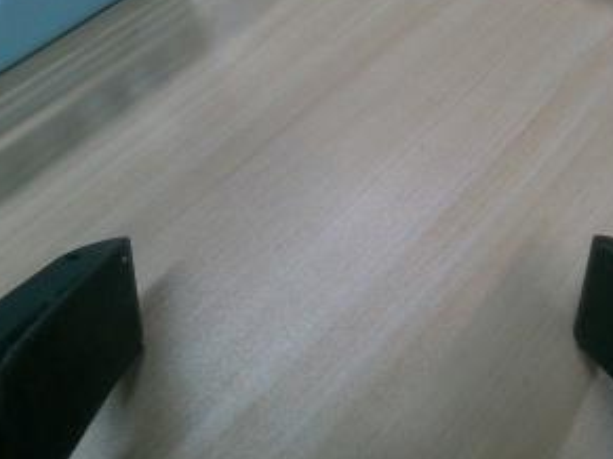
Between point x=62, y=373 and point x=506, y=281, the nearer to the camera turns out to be point x=62, y=373.
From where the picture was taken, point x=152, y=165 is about 116 mm away.
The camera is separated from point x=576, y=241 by 105 mm.
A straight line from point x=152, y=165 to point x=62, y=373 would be 63 mm long.
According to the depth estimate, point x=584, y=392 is 91 mm from the camera.
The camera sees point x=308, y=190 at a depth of 112 mm.
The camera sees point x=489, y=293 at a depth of 100 mm.
